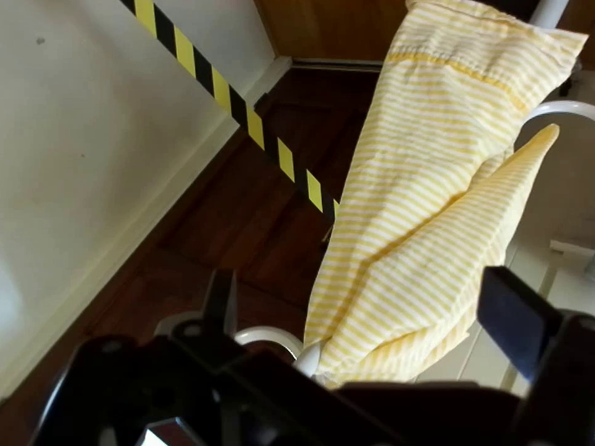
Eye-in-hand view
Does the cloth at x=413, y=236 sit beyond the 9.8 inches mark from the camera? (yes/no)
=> yes
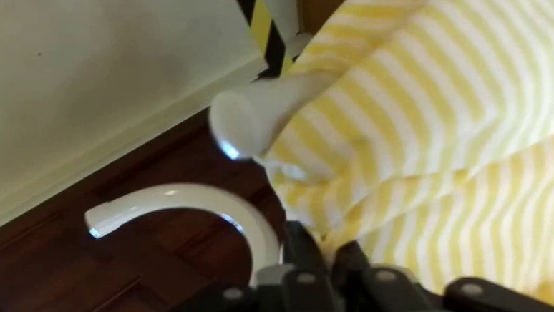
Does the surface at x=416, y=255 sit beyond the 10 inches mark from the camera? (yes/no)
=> no
